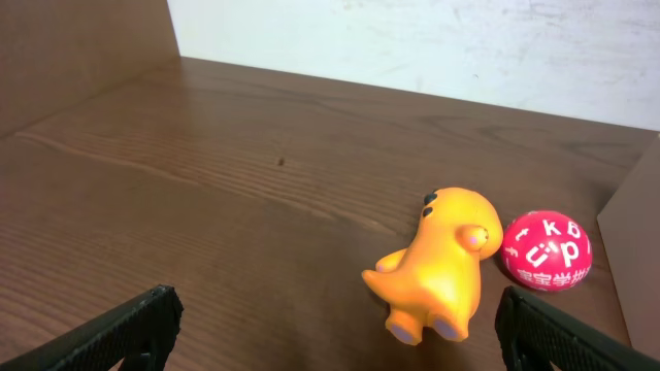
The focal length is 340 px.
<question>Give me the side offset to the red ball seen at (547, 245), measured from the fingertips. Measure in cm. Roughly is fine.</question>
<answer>right by 16 cm</answer>
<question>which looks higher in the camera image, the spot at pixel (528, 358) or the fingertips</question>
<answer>the fingertips</answer>
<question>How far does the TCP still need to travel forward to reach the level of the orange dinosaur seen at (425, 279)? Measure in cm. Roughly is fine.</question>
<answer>9 cm</answer>
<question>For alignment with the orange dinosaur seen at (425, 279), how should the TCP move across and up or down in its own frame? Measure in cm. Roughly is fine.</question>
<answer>right by 6 cm, down by 7 cm</answer>
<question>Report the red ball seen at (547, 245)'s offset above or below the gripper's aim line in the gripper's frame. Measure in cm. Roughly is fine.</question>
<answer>down by 8 cm</answer>
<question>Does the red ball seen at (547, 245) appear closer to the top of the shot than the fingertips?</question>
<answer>yes</answer>
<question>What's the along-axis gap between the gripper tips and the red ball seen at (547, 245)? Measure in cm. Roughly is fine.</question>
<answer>13 cm</answer>
